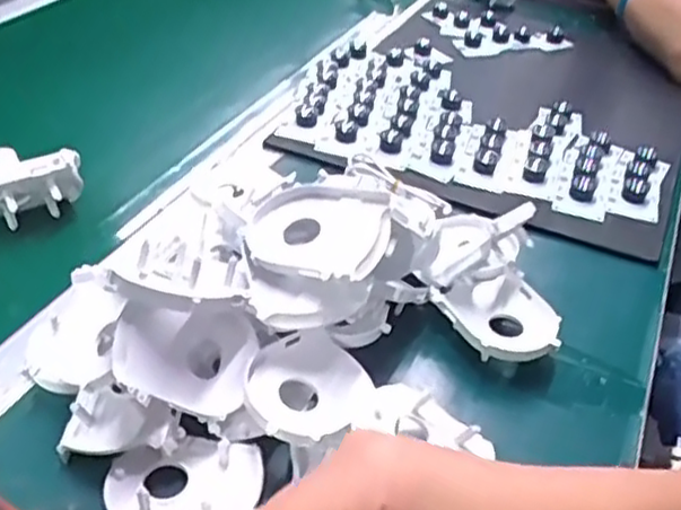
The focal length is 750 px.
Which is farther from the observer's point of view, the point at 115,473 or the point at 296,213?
the point at 296,213

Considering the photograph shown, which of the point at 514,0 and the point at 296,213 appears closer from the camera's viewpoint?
the point at 296,213

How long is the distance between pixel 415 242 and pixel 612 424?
17.0 cm

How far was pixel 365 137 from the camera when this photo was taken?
70.3 cm

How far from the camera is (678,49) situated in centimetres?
84.1

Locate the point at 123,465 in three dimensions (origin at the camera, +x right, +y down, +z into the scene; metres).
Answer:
(-0.117, 0.113, 0.404)

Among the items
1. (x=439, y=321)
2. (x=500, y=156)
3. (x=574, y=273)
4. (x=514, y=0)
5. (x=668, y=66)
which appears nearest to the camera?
(x=439, y=321)

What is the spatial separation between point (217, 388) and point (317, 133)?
34.9 centimetres

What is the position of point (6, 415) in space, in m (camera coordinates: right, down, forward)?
(-0.196, 0.094, 0.440)

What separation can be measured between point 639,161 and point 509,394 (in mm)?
306

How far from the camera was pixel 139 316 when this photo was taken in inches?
15.71

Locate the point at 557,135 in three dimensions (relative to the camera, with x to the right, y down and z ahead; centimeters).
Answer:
(21.1, -11.6, 73.6)

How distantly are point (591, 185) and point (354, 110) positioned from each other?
0.230 m

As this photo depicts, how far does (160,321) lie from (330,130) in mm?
349

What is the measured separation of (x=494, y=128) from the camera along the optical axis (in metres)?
0.708

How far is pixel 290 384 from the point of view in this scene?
1.420ft

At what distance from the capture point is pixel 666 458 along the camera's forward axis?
782 mm

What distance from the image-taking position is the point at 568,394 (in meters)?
0.485

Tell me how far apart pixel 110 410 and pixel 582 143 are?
19.73 inches

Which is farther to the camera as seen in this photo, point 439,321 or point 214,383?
point 439,321

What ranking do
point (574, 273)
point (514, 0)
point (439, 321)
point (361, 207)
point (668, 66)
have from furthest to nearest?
point (514, 0) > point (668, 66) > point (574, 273) > point (439, 321) > point (361, 207)

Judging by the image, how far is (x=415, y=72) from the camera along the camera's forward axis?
31.69 inches

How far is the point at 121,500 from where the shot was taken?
394mm
